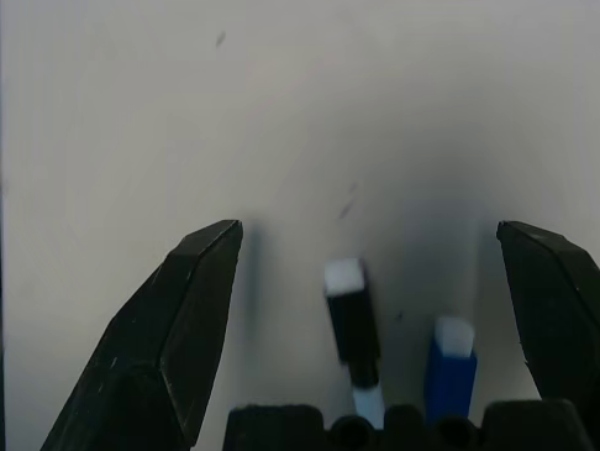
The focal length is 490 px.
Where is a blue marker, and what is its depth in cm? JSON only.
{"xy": [451, 367], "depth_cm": 14.3}
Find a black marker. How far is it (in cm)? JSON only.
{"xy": [356, 335], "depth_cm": 14.9}
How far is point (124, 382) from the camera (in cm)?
7.1
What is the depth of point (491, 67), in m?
0.134
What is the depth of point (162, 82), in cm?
13.3
